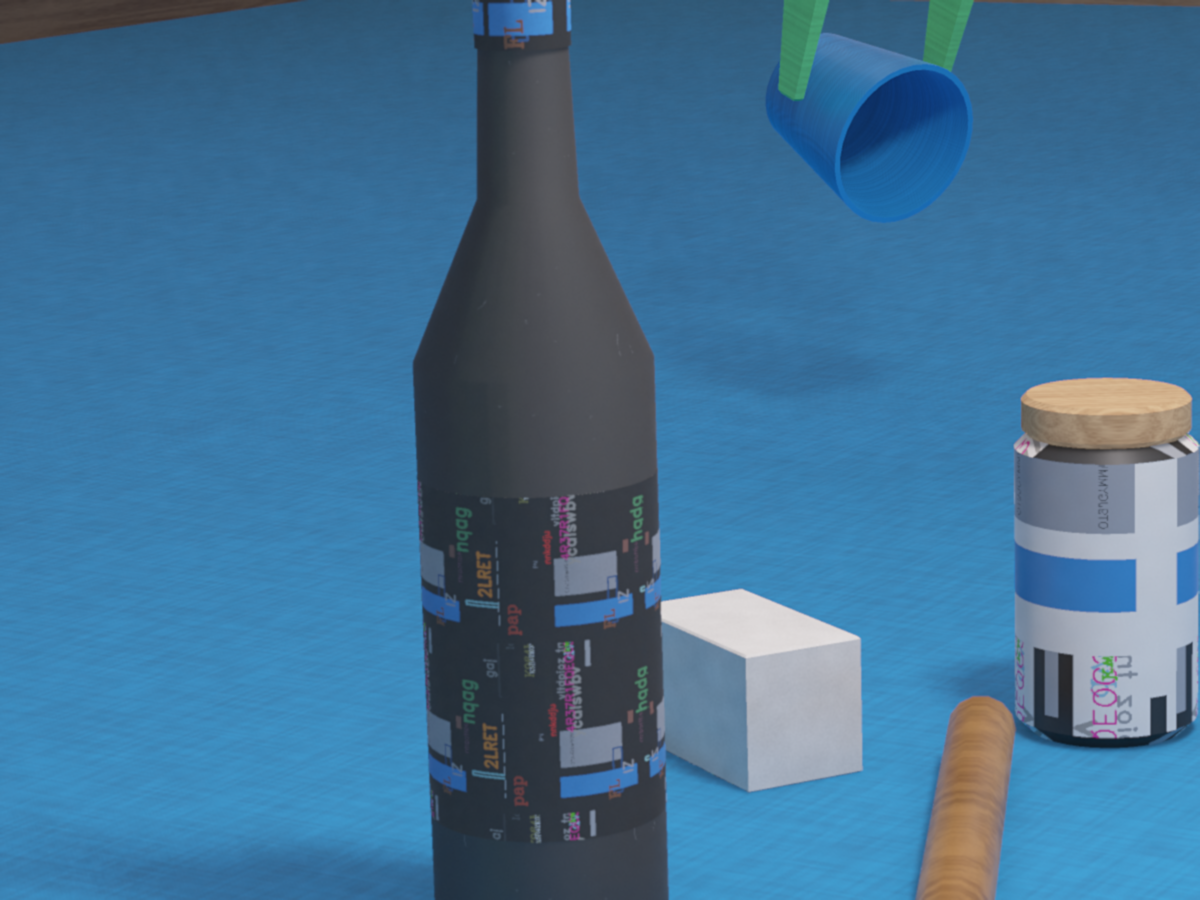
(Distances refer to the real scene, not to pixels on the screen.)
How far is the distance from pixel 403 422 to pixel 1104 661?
0.73m

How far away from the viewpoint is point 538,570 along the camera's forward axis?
1.09 metres

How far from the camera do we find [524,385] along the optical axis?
1.08 m

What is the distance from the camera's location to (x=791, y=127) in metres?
1.85

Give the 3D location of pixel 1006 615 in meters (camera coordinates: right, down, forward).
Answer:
(0.174, 0.071, 1.523)

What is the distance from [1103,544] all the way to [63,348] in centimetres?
107.1

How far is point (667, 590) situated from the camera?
1.58m

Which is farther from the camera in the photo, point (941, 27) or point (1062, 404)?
point (941, 27)

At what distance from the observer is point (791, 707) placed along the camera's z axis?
1.29m

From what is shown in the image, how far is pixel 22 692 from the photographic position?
144.9 cm

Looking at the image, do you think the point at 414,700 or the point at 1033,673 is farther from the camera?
the point at 414,700

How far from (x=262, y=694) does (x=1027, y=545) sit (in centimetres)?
32.1

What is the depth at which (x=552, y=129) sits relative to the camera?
1090 mm

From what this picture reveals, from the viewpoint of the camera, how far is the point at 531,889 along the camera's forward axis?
3.655ft

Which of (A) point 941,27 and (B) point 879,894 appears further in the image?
(A) point 941,27

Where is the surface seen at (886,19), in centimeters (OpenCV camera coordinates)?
(34.7, -52.1, 431.6)

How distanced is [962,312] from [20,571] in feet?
2.64

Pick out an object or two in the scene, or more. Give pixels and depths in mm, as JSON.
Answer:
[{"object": "box", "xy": [760, 691], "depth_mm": 1281}, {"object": "cup", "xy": [886, 132], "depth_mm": 1884}]
